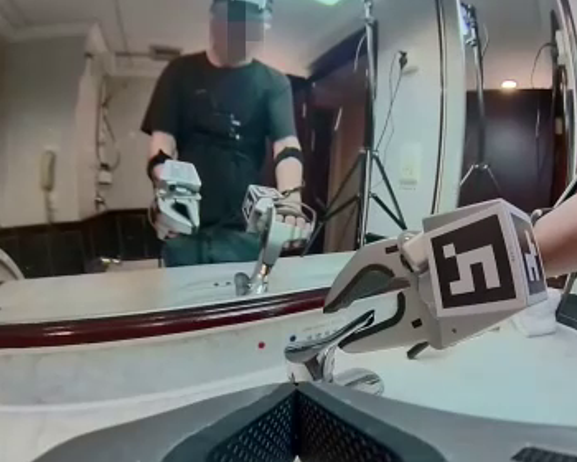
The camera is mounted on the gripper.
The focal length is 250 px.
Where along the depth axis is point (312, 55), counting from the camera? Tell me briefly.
The distance from the camera to point (312, 55) is 1624 mm.
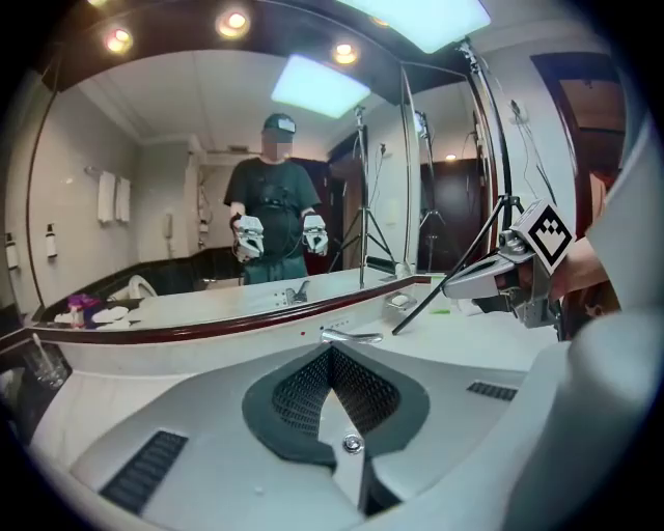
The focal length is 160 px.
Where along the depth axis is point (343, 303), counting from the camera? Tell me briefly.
The distance from the camera to point (343, 303) is 420 mm.
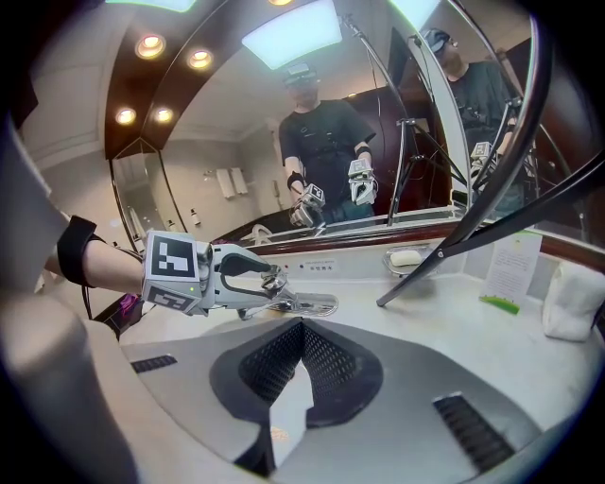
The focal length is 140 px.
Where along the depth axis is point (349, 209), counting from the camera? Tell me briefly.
The distance from the camera to point (349, 209) is 847 mm.
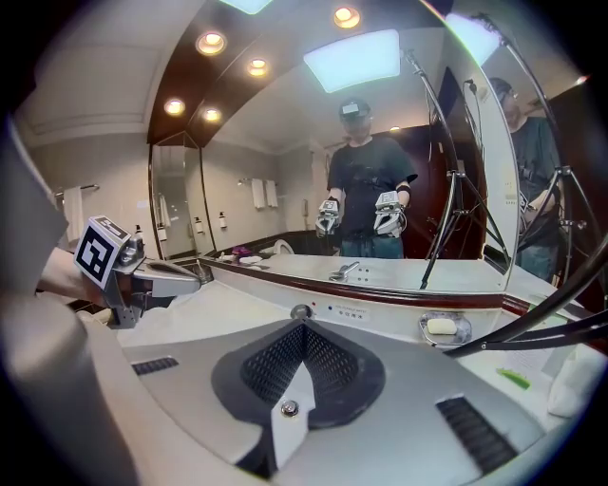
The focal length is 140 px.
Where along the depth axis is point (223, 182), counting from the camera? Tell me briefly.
The distance from the camera to point (223, 182) is 1388 mm.
